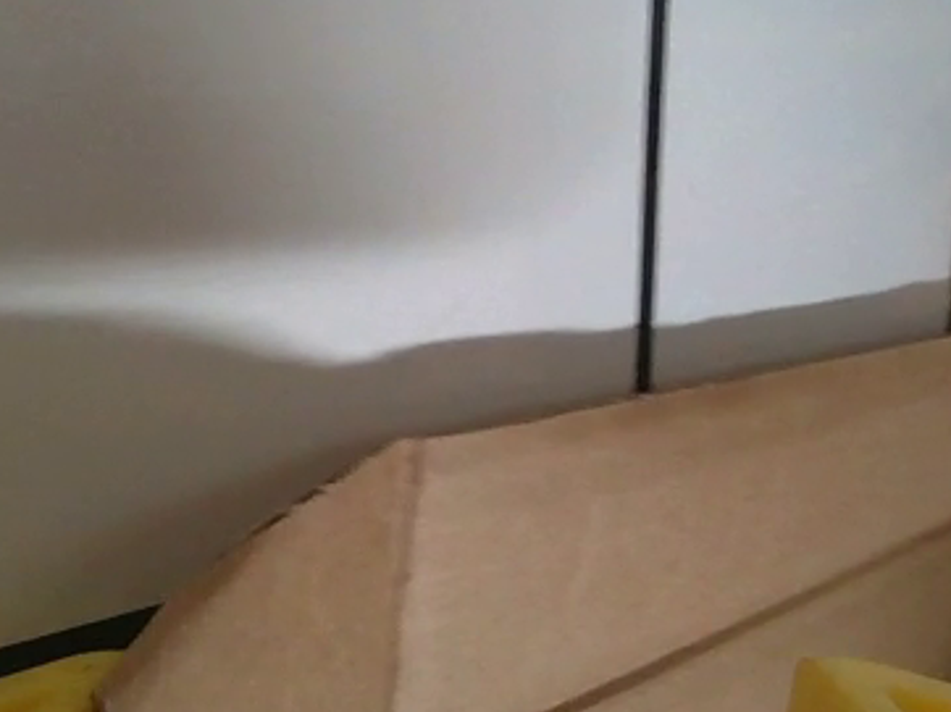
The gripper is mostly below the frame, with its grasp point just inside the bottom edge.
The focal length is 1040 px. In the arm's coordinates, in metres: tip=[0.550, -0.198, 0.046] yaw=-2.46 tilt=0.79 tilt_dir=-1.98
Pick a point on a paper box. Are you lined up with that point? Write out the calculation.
Paper box: pixel (671, 508)
Going straight down, the gripper lands at: (323, 626)
Gap right in the picture ≈ 0.064 m
Gap up in the picture ≈ 0.000 m
Picture right, in the arm's axes = (cos(yaw), sin(yaw)) = (cos(-2.46), sin(-2.46)) = (-0.777, -0.630)
Picture up, in the arm's axes = (-sin(yaw), cos(yaw)) = (0.630, -0.777)
Move = gap right × picture right + gap up × picture up = 0.064 × (-0.777, -0.630) + 0.000 × (0.630, -0.777) = (-0.050, -0.040) m
New position = tip + move = (0.550, -0.198) + (-0.050, -0.040) = (0.500, -0.238) m
Distance to move = √((-0.050)² + (-0.040)²) = 0.064 m
Lined up (within 0.02 m)? 0.064 ≥ 0.02, so no
